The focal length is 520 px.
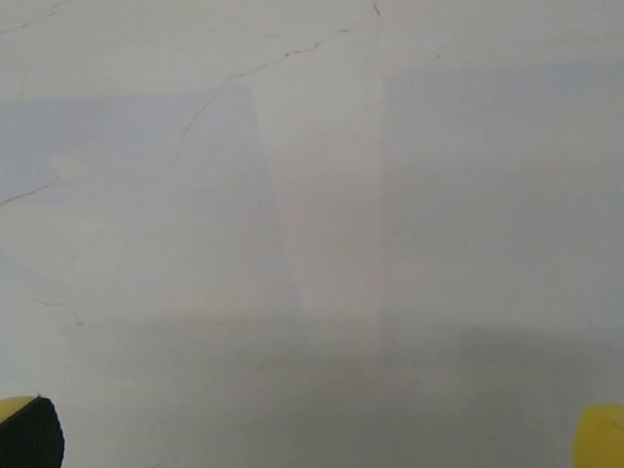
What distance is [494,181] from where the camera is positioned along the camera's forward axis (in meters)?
0.215

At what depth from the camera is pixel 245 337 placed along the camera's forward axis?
18.2cm

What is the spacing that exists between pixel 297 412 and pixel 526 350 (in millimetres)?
76

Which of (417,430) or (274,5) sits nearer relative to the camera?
(417,430)

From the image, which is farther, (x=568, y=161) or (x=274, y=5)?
(x=274, y=5)

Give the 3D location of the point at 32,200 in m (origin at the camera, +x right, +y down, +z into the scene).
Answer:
(-0.128, -0.015, 0.237)

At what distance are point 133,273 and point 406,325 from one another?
107mm

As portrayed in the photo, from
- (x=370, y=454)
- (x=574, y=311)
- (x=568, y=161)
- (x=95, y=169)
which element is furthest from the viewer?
(x=95, y=169)

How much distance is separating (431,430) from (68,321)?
0.135m

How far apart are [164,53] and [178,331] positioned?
187 mm

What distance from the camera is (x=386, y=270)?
193 millimetres

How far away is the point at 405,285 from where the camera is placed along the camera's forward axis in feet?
0.619

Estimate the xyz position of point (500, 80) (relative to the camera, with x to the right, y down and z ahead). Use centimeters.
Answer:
(9.2, -7.5, 25.7)

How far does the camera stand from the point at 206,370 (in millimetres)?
175

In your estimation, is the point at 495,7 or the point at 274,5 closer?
the point at 495,7

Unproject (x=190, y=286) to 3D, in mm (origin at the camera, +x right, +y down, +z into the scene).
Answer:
(-46, 20, 198)

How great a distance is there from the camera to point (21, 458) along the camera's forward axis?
0.083 m

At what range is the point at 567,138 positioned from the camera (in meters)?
0.227

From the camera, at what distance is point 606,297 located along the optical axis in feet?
0.581

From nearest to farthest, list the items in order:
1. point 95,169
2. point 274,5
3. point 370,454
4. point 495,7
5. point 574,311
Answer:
point 370,454, point 574,311, point 95,169, point 495,7, point 274,5

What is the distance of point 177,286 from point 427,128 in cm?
13.1

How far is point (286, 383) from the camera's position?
170 millimetres

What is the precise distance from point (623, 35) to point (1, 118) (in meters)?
0.331
